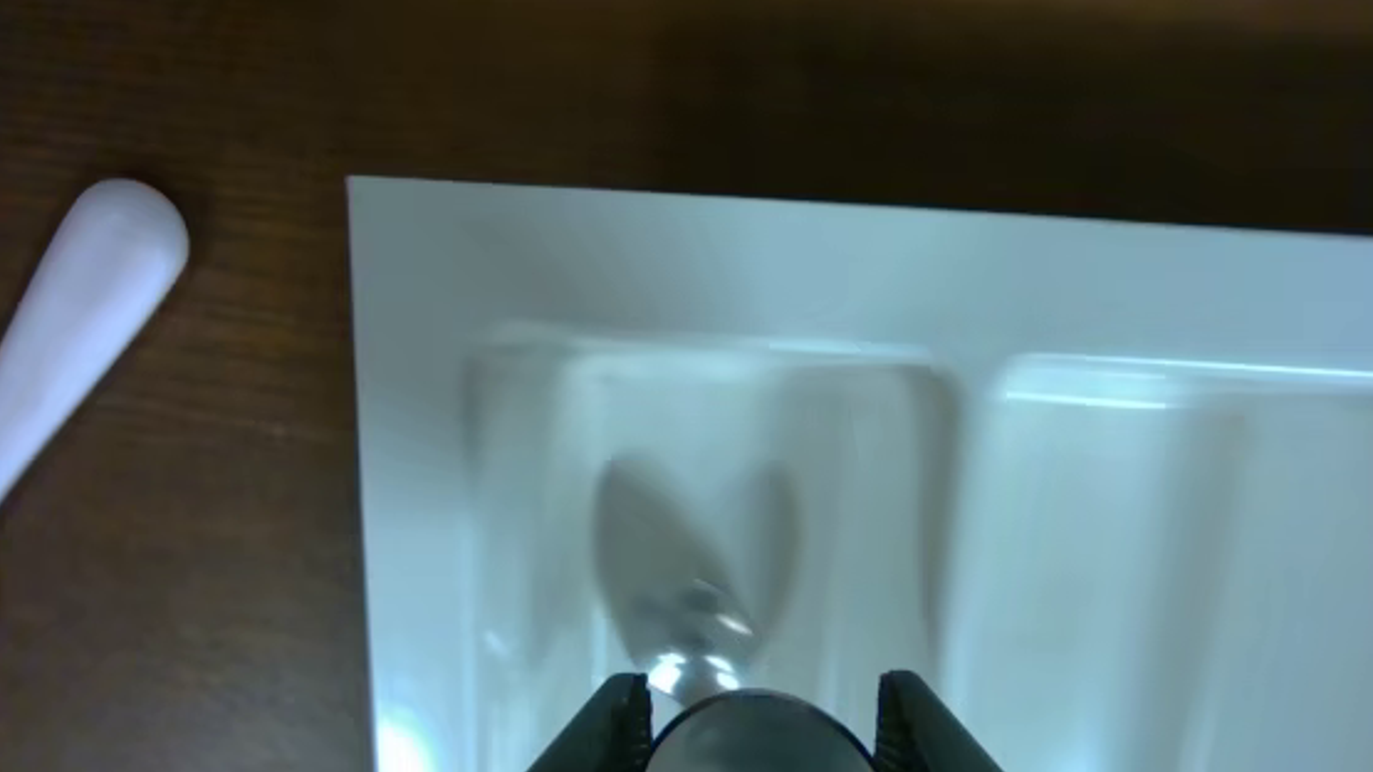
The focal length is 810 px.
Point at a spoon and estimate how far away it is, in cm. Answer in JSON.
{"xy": [112, 261], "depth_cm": 16.5}
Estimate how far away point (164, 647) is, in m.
0.184
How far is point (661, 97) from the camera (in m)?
0.159
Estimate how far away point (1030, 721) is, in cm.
18.0
